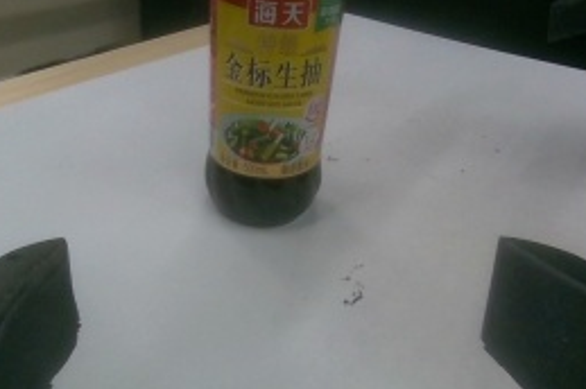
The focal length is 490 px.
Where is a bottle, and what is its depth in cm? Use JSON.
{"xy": [272, 105], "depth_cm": 22.4}
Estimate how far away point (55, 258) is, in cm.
8.6
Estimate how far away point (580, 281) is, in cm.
7.5
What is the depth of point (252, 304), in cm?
23.1
